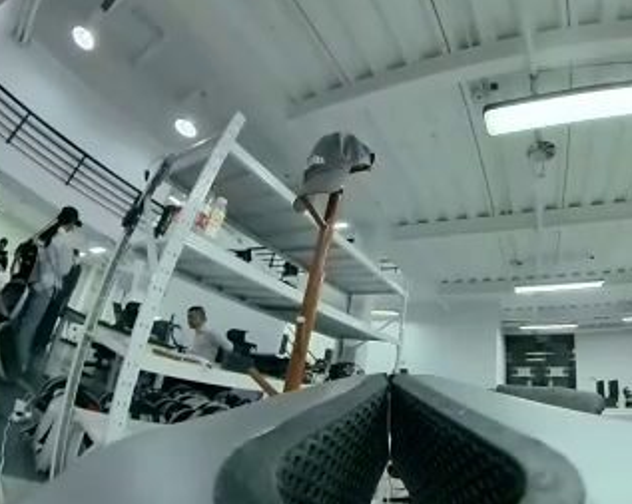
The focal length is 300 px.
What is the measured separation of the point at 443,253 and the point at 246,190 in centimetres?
324.7

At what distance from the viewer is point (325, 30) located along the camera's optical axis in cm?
160.2

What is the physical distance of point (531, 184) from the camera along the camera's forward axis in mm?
2264

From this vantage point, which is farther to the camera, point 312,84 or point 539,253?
point 539,253

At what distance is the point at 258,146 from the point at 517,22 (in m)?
2.180

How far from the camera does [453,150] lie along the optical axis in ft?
7.273

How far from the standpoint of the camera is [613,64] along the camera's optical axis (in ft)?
3.485

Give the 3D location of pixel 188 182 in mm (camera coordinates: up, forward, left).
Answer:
(367, 1610, 699)

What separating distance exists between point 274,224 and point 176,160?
632 millimetres

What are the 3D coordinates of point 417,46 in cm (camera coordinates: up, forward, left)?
(126.0, 152.3, -56.9)

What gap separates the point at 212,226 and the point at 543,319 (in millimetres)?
6040

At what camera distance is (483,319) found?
502.9 centimetres

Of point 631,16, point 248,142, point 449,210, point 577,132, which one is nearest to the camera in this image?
point 631,16

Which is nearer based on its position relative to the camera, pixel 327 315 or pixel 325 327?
pixel 327 315

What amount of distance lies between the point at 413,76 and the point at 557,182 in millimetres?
1759

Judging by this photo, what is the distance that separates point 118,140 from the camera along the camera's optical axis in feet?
17.812

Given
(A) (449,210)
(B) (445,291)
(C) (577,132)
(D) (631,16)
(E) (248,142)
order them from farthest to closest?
(B) (445,291) → (A) (449,210) → (E) (248,142) → (C) (577,132) → (D) (631,16)

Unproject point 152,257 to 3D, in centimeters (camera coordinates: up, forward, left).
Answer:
(-2.6, 106.8, 58.9)

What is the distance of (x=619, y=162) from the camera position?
165.4cm

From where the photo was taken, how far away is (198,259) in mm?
1297

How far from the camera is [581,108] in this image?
3.748ft

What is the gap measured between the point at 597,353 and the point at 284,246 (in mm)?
6633

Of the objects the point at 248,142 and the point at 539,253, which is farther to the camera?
the point at 539,253
